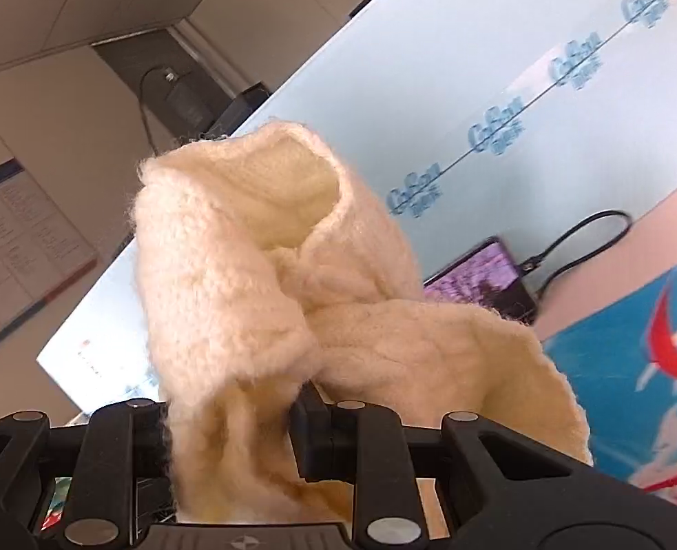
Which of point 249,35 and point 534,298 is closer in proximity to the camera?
point 534,298

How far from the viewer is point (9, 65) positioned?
248.7cm

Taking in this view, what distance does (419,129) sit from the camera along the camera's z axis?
0.413m

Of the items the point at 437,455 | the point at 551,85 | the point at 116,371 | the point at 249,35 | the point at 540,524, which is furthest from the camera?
the point at 249,35

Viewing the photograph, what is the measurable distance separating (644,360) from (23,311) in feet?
7.802

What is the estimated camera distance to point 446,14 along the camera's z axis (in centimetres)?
36.9

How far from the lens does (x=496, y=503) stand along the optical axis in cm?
6.6

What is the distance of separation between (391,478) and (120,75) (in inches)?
148.91

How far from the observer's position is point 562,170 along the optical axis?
15.72 inches

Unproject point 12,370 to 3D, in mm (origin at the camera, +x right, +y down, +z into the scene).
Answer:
(-1382, 429, 1863)

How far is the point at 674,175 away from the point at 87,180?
286.1 centimetres

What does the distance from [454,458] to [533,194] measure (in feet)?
1.231

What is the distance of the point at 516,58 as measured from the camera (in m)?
0.372

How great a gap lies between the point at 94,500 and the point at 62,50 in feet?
12.057

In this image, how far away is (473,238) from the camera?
0.440 m

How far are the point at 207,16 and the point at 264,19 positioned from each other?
21.20 inches

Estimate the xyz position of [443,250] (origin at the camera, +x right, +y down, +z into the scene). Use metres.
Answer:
(0.093, -0.021, 0.449)

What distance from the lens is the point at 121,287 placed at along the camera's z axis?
1.900ft

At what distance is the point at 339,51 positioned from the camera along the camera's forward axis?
39.8cm

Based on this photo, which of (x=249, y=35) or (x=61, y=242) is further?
(x=249, y=35)

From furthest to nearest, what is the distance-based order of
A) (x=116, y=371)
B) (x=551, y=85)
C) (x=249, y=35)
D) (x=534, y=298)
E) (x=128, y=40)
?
(x=249, y=35) > (x=128, y=40) > (x=116, y=371) > (x=534, y=298) > (x=551, y=85)

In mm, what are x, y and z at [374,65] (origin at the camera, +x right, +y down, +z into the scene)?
(34, -170, 398)
